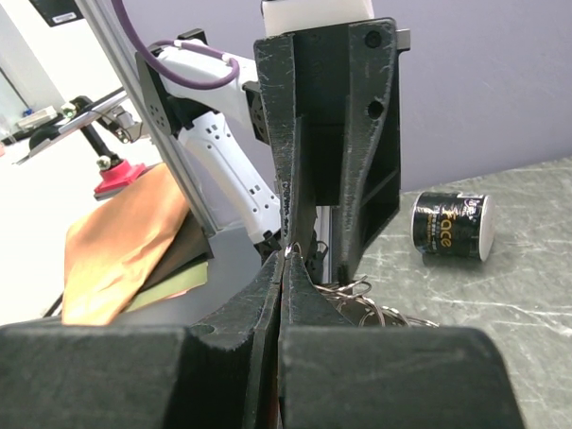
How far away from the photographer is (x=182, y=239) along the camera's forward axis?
35.69 inches

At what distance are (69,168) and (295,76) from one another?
189.5 centimetres

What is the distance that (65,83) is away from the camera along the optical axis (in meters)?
2.75

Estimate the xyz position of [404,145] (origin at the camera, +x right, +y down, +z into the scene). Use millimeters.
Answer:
(248, -146, 769)

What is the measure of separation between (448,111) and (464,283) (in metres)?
0.36

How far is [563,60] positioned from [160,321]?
882 millimetres

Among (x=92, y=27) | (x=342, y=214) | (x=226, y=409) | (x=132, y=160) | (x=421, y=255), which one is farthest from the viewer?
(x=132, y=160)

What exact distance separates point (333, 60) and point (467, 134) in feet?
2.16

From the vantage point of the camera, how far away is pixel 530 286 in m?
0.50

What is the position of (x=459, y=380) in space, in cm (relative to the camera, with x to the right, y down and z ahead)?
(1.5, 1.4, 3.0)

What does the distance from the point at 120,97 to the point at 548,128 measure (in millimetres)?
938

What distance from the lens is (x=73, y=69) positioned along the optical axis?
2696 millimetres

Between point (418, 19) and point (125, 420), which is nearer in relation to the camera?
point (125, 420)

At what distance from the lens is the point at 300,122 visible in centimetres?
18.6

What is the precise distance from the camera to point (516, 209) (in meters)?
0.63

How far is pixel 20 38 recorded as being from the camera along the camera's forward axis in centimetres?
258.8

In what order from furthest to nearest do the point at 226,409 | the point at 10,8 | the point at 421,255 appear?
the point at 10,8, the point at 421,255, the point at 226,409

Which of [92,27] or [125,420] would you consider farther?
[92,27]

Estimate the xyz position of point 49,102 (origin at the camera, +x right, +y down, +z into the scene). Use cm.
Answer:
(-177.7, -84.3, 282.3)

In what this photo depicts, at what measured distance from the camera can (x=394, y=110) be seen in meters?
0.19

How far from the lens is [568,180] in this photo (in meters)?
0.65

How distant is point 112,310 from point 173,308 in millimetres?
126

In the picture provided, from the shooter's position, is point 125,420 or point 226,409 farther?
point 226,409
